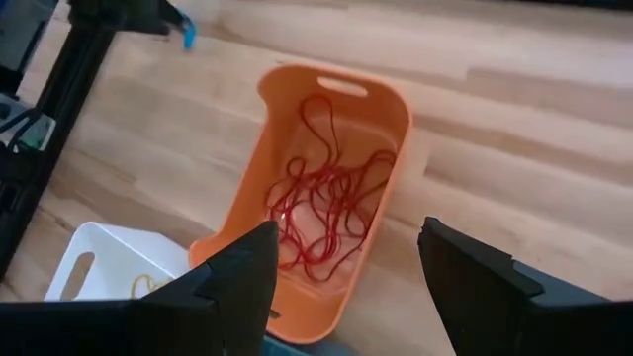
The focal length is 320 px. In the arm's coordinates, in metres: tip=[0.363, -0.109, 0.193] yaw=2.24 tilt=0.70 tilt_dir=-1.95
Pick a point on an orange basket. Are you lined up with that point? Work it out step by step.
Orange basket: pixel (370, 123)
Going straight down, the gripper lands at: (420, 246)
Error right in the picture ≈ -0.039 m
Error up in the picture ≈ 0.119 m
Picture right, in the arm's axes = (cos(yaw), sin(yaw)) = (cos(2.24), sin(2.24)) = (-0.620, 0.784)
Picture up, in the arm's axes = (-sin(yaw), cos(yaw)) = (-0.784, -0.620)
Move = error right × picture right + error up × picture up = -0.039 × (-0.620, 0.784) + 0.119 × (-0.784, -0.620) = (-0.069, -0.104) m
New position = tip + move = (0.363, -0.109) + (-0.069, -0.104) = (0.294, -0.213) m
Distance to move = √((-0.069)² + (-0.104)²) = 0.125 m
Lined up (within 0.02 m)? 0.125 ≥ 0.02, so no
